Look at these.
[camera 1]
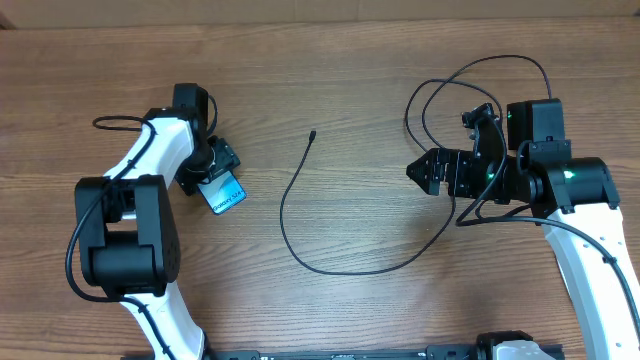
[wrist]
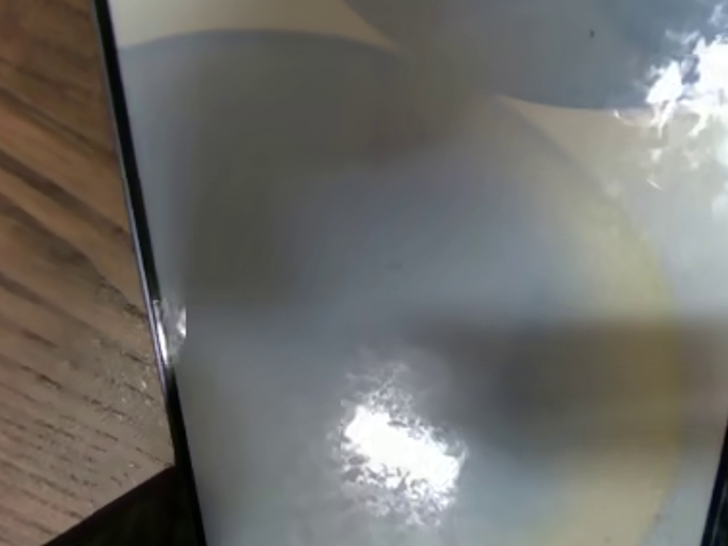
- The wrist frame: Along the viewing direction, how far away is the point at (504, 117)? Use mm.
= 65
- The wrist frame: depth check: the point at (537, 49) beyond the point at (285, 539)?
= no
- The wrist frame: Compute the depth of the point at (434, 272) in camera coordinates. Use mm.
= 72
